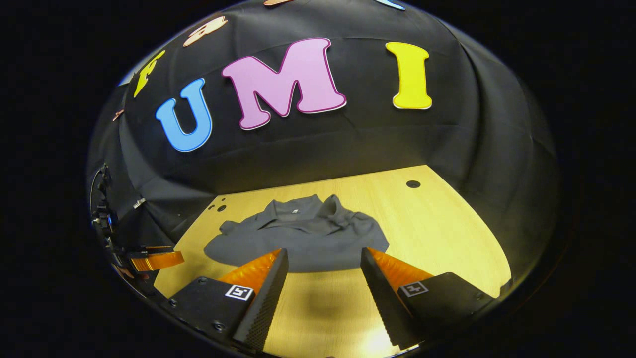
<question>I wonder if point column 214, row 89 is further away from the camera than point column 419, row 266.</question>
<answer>Yes</answer>
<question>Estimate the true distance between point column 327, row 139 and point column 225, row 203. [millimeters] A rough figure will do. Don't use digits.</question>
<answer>Six hundred nine millimetres</answer>
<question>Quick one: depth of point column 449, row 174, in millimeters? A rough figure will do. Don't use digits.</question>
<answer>Five hundred sixty-nine millimetres</answer>
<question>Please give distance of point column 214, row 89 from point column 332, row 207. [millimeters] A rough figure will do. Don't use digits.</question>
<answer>Five hundred seventy-eight millimetres</answer>
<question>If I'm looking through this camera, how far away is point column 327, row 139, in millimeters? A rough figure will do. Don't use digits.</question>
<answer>Five hundred forty-seven millimetres</answer>
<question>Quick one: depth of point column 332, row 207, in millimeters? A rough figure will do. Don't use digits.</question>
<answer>Three hundred ninety-six millimetres</answer>
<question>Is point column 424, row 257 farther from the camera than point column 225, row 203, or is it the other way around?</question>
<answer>Point column 225, row 203</answer>
